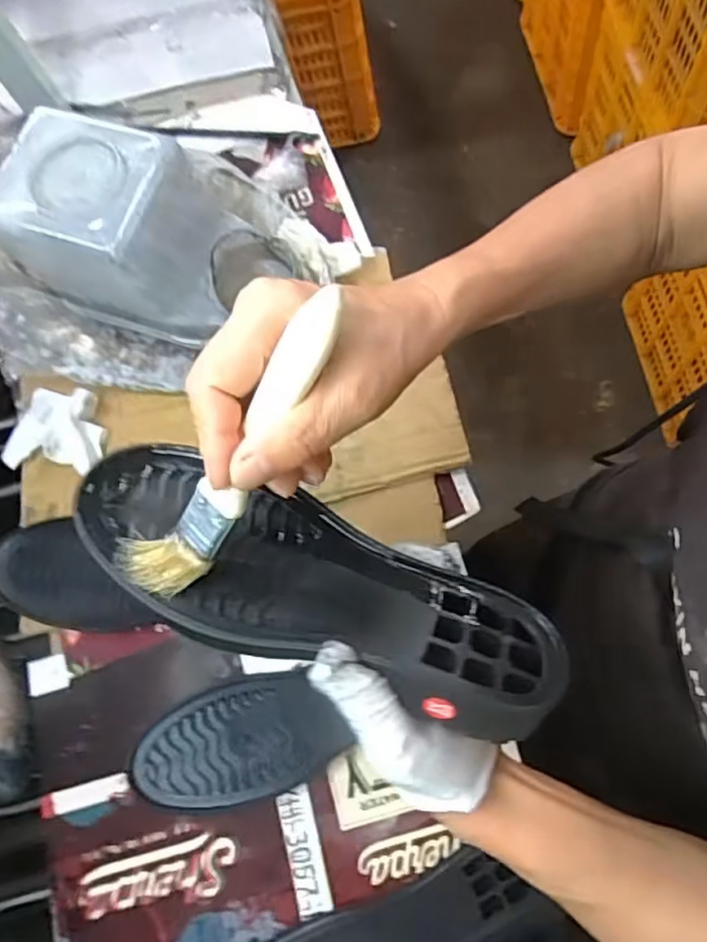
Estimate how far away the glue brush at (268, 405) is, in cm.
24.6
